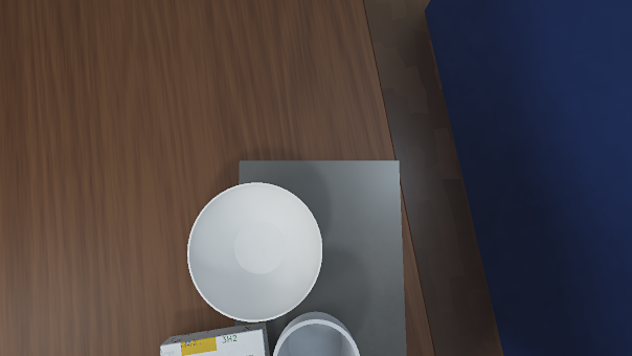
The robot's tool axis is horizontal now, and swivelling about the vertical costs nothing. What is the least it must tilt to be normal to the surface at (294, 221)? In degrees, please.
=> 49°
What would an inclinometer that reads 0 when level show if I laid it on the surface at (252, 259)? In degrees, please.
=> 0°
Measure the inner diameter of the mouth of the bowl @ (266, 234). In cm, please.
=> 14.4 centimetres
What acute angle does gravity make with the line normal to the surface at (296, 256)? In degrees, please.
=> 37°
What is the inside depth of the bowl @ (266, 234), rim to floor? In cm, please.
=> 4.6 centimetres
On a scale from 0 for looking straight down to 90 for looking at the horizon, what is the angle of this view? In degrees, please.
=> 5°
